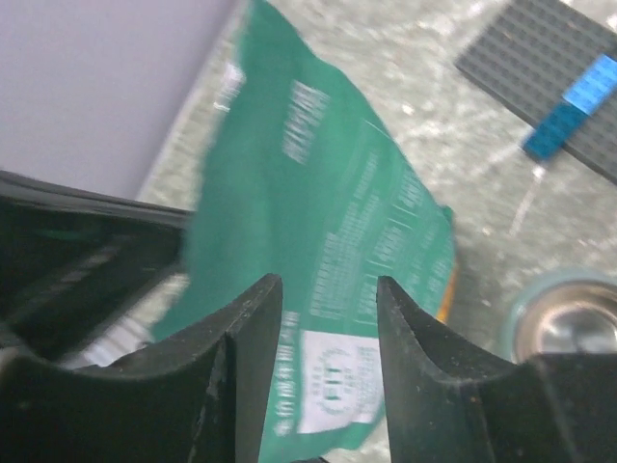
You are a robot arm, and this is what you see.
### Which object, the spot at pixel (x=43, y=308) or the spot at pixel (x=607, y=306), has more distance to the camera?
The spot at pixel (x=607, y=306)

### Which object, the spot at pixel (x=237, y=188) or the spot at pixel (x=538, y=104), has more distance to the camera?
The spot at pixel (x=538, y=104)

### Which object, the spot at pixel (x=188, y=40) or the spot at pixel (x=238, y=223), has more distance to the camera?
The spot at pixel (x=188, y=40)

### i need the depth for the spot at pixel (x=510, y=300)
About 449mm

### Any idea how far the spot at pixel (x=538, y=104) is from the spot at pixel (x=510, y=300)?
About 224mm

